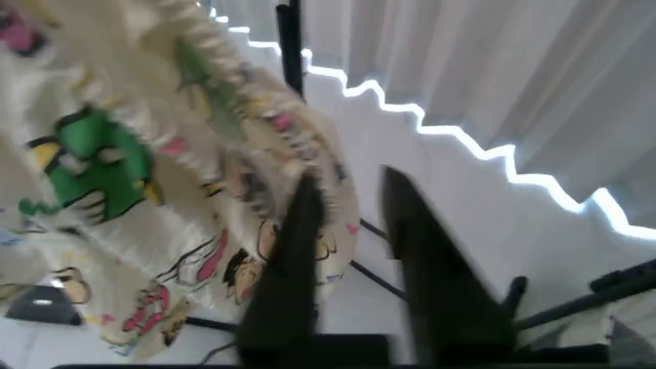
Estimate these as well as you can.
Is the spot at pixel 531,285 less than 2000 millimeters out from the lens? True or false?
true
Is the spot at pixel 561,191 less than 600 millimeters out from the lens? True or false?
false
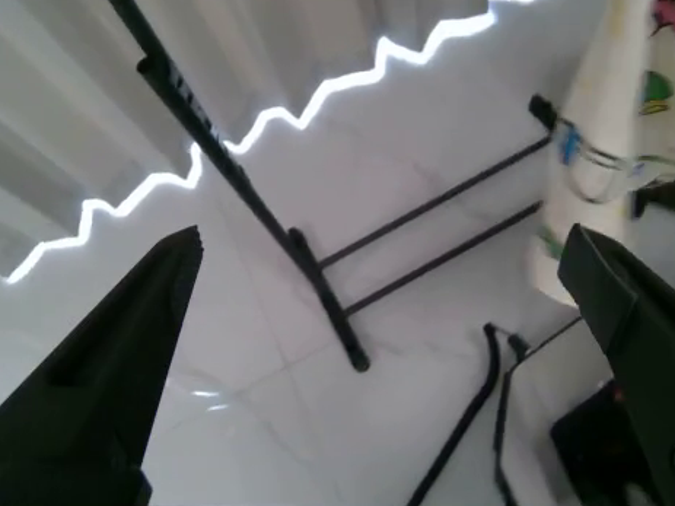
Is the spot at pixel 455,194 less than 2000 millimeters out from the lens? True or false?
true
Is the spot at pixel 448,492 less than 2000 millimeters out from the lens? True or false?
true
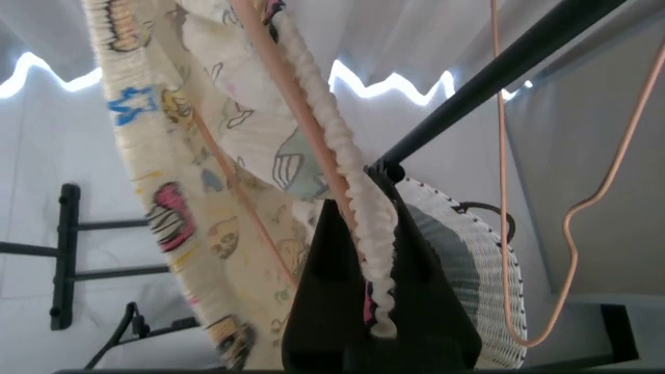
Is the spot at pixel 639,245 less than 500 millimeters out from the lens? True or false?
false
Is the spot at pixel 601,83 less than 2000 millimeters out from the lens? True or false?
true
